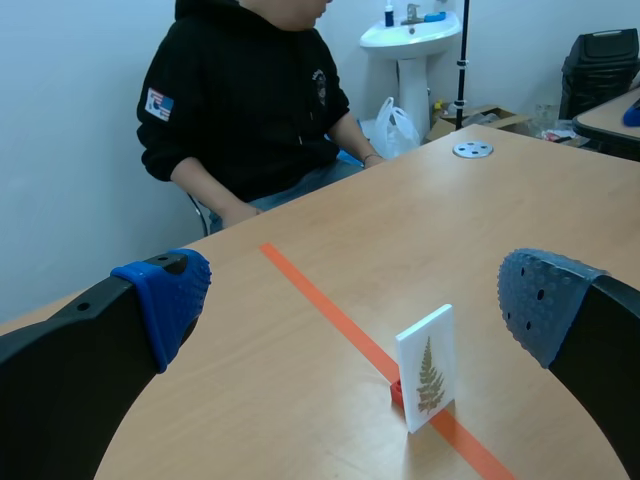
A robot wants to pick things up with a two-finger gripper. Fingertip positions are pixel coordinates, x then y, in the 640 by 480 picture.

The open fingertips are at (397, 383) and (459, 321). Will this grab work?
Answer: Yes

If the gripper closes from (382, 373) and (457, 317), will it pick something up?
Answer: Yes

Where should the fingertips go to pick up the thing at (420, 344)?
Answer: [[382, 375], [468, 323]]

